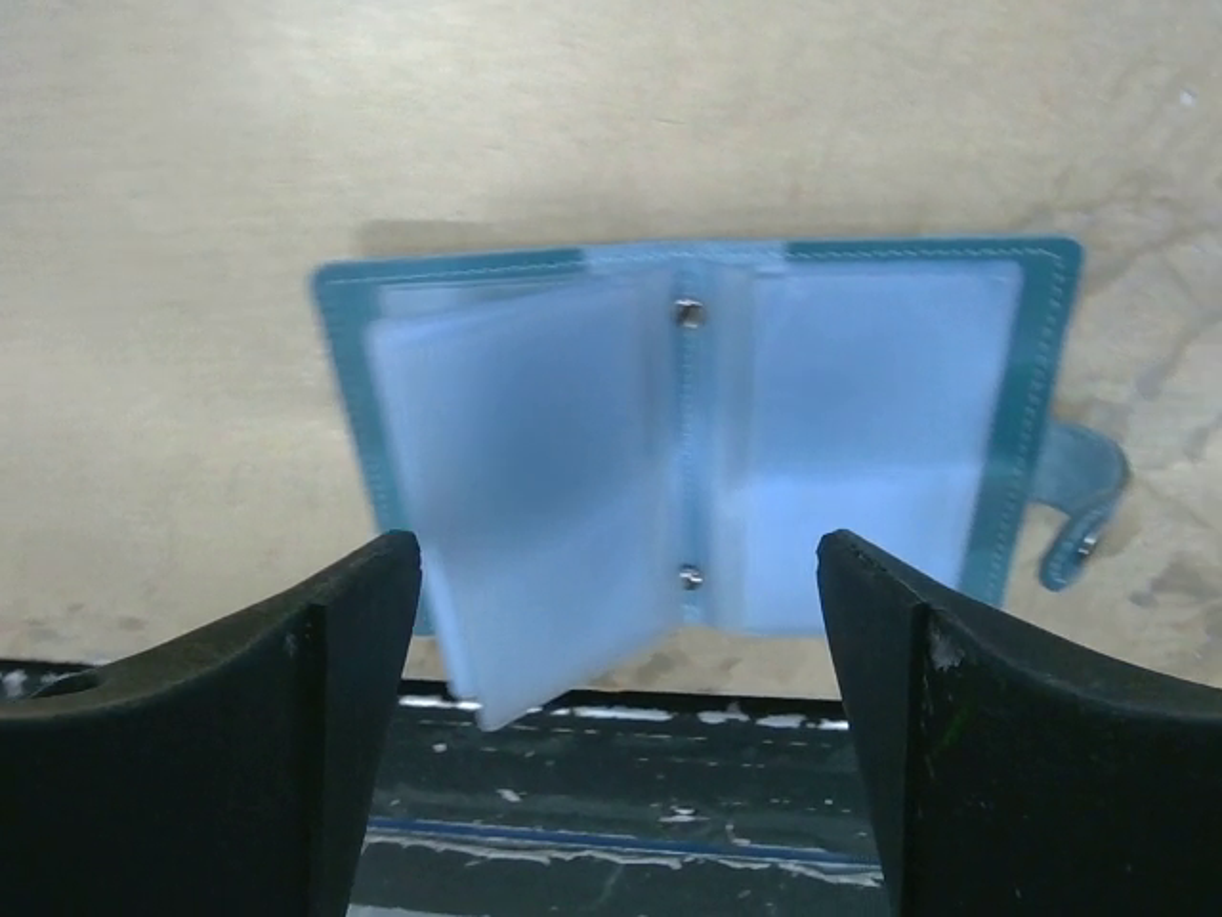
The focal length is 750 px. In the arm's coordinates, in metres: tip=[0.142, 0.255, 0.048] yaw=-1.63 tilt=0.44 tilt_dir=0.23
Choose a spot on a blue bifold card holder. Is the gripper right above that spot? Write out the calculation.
Blue bifold card holder: pixel (617, 438)
Spot straight below the gripper: (636, 475)
Gap right in the image ≈ -0.005 m
Gap up in the image ≈ 0.010 m
Image right, in the arm's axes = (cos(yaw), sin(yaw)) = (cos(-1.63), sin(-1.63)) = (-0.059, -0.998)
Image up, in the arm's axes = (-sin(yaw), cos(yaw)) = (0.998, -0.059)
Move = gap right * image right + gap up * image up = -0.005 * (-0.059, -0.998) + 0.010 * (0.998, -0.059) = (0.010, 0.004) m
Target = tip + move = (0.142, 0.255) + (0.010, 0.004) = (0.152, 0.259) m
Distance to move = sqrt(0.010^2 + 0.004^2) = 0.011 m
Lined up (within 0.02 m)? 0.011 < 0.02, so yes
